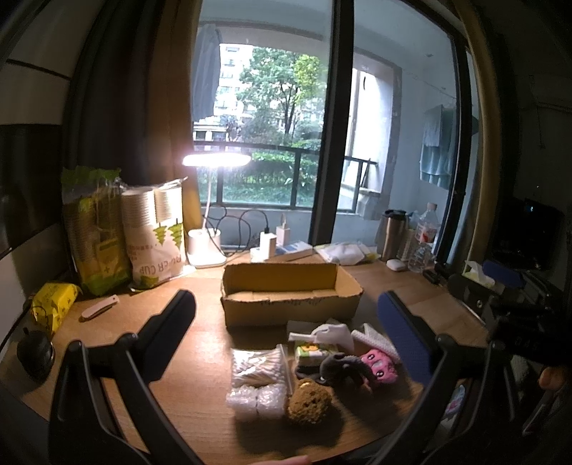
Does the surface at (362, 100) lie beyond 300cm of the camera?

no

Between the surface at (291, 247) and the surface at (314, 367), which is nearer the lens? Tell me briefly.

That would be the surface at (314, 367).

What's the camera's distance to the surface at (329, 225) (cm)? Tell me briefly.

The depth is 79.9cm.

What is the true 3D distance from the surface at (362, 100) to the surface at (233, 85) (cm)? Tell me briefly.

Looks like 179.9cm.

